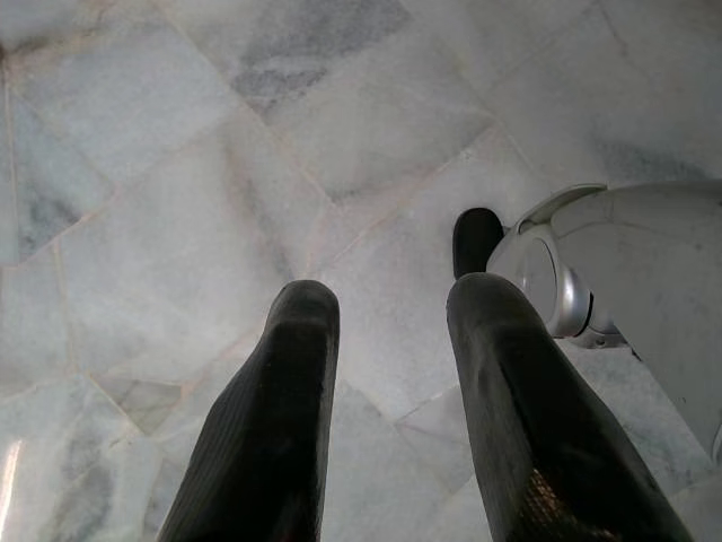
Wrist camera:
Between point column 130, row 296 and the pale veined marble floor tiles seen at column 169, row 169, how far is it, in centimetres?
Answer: 19.6
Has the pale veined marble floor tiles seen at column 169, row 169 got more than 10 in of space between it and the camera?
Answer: yes
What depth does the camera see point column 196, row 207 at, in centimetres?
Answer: 66.1
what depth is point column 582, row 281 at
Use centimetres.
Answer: 26.1
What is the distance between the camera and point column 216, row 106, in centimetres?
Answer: 64.6
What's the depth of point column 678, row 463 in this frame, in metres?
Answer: 0.658
